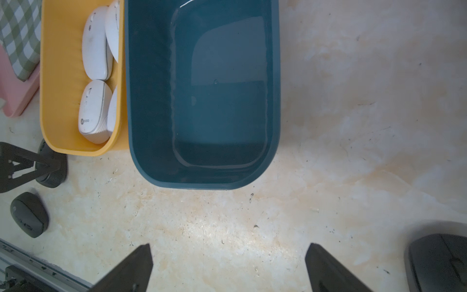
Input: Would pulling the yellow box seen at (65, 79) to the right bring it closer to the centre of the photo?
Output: yes
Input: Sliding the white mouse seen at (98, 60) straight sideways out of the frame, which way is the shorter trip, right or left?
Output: left
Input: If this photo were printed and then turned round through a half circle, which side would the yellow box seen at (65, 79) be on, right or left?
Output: right
